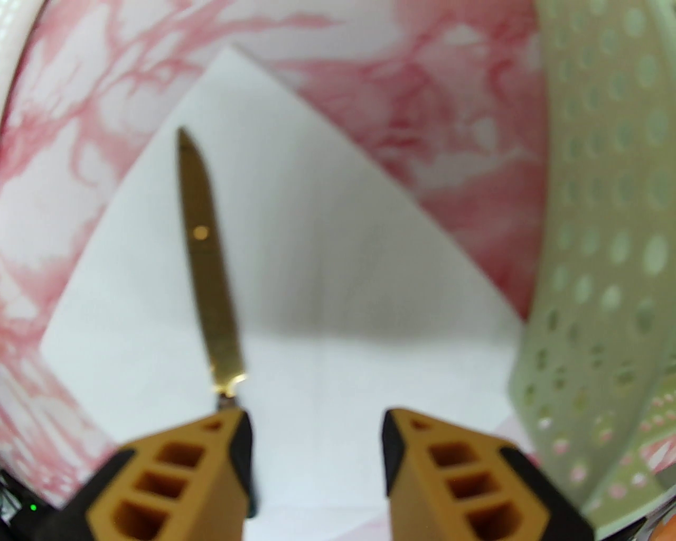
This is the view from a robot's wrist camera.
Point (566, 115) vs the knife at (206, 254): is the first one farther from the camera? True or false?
false
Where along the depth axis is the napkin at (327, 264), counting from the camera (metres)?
around 0.128 metres
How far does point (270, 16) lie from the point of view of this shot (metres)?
around 0.117 metres
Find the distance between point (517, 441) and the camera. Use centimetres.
around 13.1 centimetres
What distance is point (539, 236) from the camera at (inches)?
around 4.6 inches
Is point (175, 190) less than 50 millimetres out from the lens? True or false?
false
